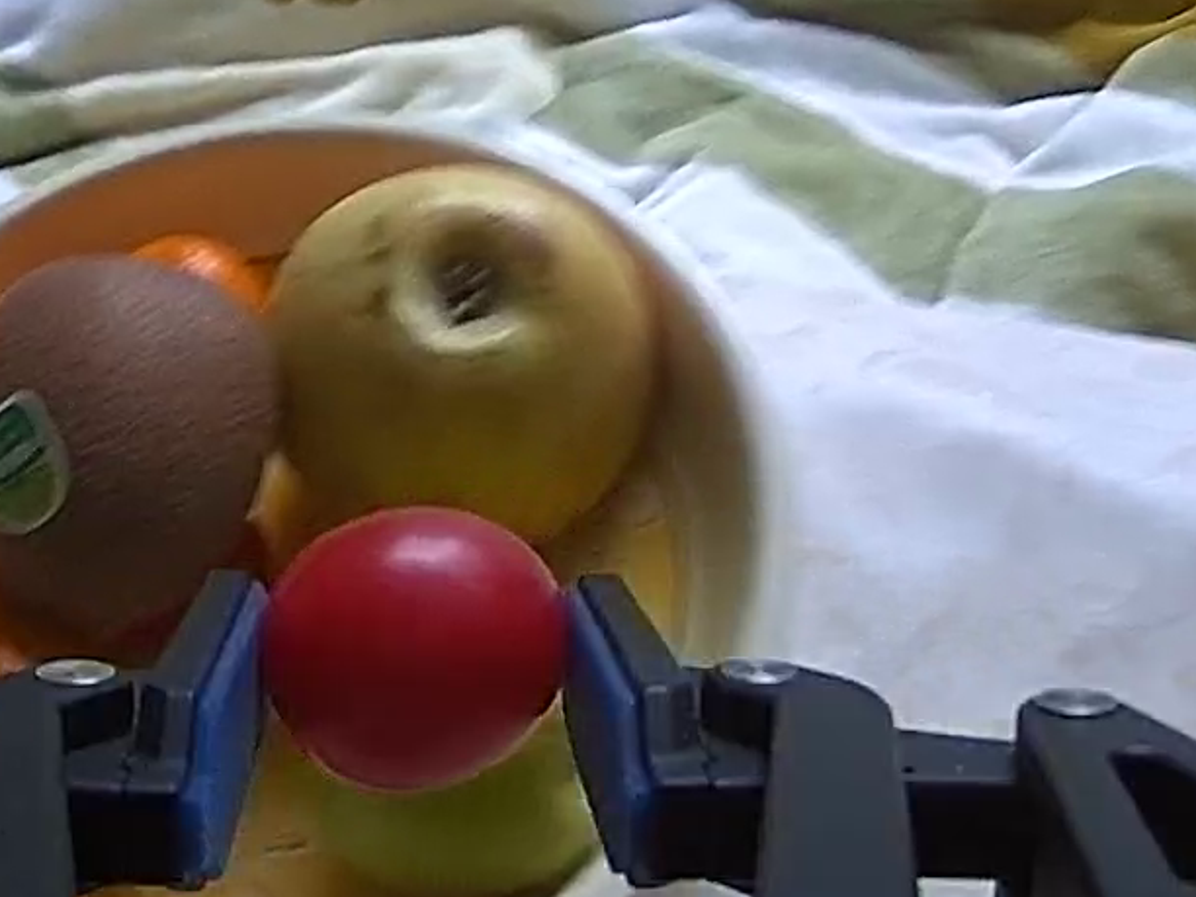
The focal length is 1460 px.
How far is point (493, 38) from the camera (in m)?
0.650
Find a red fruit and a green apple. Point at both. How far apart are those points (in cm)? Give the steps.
Red fruit: at (411, 636), depth ≈ 13.0 cm
Green apple: at (466, 327), depth ≈ 24.0 cm
Gap in the image plane ≈ 2.5 cm
Depth gap = 24.0 - 13.0 = 11.0 cm
Distance = sqrt(gap in the image plane^2 + depth gap^2) = sqrt(2.5^2 + 11.0^2) = 11.3 cm
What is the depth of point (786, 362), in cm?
29.7
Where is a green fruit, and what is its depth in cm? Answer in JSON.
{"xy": [509, 831], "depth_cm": 20.1}
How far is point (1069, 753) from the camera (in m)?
0.082
